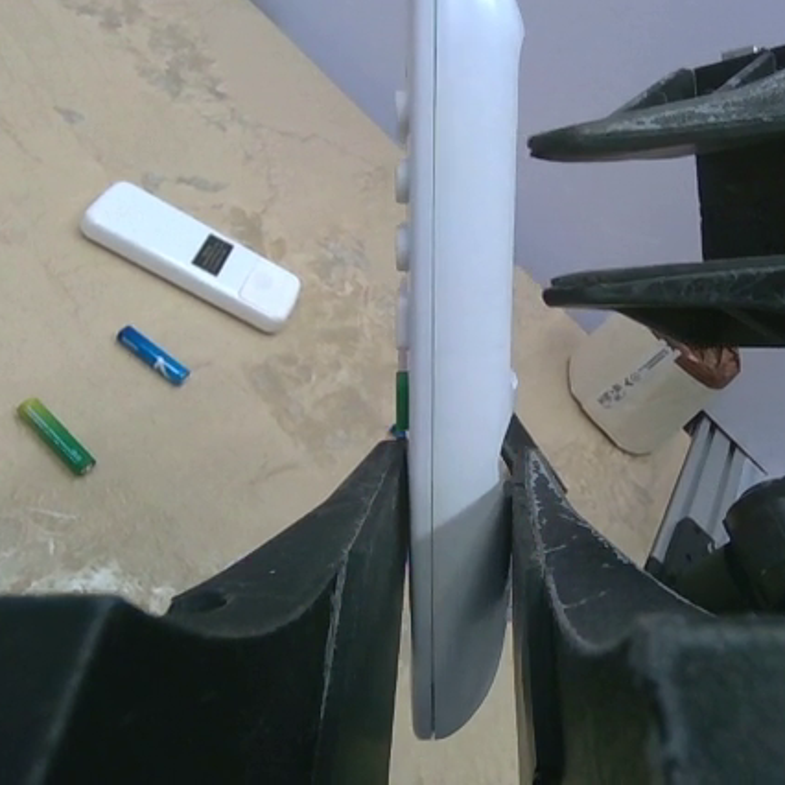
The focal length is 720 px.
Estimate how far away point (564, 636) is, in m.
0.062
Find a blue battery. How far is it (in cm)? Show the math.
Location: (133, 341)
Endpoints: (120, 330), (184, 379)
Span in the image = sqrt((184 - 120)^2 + (379 - 330)^2) = 81 px
Real span: about 4.4 cm
Depth = focal length * real span / span in the image = 720 * 4.4 / 81 = 39.1 cm
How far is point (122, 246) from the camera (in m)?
0.430
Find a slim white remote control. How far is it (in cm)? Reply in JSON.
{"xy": [129, 222], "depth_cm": 43.7}
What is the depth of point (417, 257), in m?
0.113
